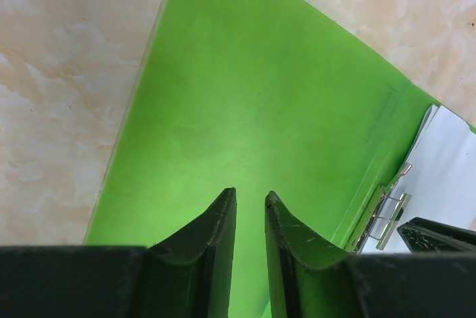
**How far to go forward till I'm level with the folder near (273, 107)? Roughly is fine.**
About 4 in, forward only.

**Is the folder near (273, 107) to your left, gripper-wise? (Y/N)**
N

